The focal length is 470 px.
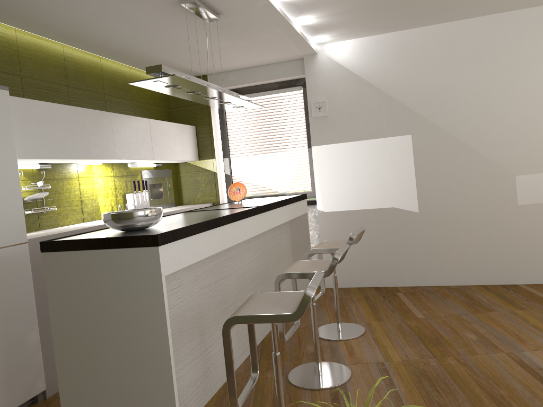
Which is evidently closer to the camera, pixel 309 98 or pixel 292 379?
pixel 292 379

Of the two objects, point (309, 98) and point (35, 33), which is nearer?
point (35, 33)

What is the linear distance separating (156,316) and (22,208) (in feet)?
5.01

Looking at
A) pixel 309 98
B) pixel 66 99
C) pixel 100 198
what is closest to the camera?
pixel 66 99

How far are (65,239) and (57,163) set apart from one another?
195 centimetres

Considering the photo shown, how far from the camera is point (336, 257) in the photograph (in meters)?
2.82

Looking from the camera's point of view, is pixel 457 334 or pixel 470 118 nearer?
pixel 457 334

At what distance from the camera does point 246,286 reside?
3.65 metres

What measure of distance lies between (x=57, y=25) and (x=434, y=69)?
11.8 feet

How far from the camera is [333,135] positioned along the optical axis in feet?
17.3

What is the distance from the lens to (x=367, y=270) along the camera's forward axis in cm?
529

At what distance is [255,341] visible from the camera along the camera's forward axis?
98.5 inches

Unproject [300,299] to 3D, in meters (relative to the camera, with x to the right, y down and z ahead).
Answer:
(0.14, 0.46, 2.25)

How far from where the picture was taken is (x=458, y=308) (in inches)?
167

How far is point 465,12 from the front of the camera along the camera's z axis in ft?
15.0

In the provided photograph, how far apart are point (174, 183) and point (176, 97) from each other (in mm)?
1078

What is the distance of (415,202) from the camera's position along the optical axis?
508 centimetres

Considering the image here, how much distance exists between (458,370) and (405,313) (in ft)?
4.09

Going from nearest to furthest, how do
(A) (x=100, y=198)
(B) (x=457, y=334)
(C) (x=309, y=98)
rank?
1. (B) (x=457, y=334)
2. (A) (x=100, y=198)
3. (C) (x=309, y=98)

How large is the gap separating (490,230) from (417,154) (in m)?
1.09

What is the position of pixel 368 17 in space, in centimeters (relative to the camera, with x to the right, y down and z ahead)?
(91, -176, 443)

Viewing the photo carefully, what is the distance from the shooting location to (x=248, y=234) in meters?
3.21

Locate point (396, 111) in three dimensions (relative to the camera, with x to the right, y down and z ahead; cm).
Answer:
(134, -99, 506)
